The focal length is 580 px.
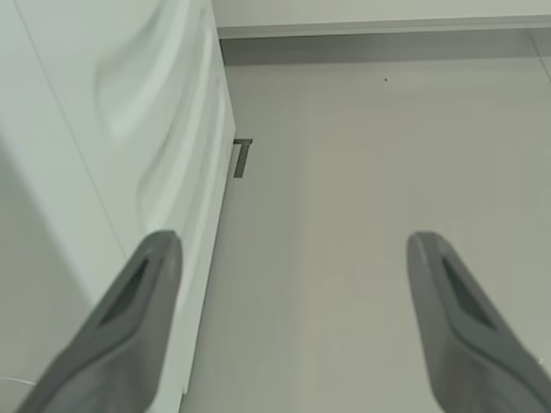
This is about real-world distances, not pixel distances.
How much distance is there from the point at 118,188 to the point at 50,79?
0.100m

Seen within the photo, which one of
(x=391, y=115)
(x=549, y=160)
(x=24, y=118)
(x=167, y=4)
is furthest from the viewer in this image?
(x=391, y=115)

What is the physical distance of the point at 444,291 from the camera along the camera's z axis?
0.095 metres

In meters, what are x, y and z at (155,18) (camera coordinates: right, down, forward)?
(-0.102, -0.159, 0.498)

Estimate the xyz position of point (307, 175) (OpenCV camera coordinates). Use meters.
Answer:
(0.040, -0.039, 0.751)

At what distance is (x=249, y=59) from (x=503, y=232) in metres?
0.545

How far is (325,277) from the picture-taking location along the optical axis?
62.1 cm

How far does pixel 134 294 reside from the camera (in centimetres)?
9.3

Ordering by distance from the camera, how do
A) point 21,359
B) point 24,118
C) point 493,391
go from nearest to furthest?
point 493,391
point 24,118
point 21,359

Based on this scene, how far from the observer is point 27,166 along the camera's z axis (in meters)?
0.279

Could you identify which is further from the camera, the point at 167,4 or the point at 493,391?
the point at 167,4

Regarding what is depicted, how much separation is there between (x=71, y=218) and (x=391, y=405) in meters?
0.329

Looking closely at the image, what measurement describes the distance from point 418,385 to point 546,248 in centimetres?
22.4

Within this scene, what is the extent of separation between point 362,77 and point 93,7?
60.5 cm

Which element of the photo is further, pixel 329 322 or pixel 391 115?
pixel 391 115

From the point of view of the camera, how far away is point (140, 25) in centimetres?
45.8

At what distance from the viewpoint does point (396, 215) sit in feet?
2.228

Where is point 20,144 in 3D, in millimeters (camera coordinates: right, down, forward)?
(-121, -29, 274)

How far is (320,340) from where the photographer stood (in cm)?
56.1

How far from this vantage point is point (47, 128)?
0.984ft

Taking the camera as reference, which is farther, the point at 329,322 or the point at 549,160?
the point at 549,160

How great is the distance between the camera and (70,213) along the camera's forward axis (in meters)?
0.318

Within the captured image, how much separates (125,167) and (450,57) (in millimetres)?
677
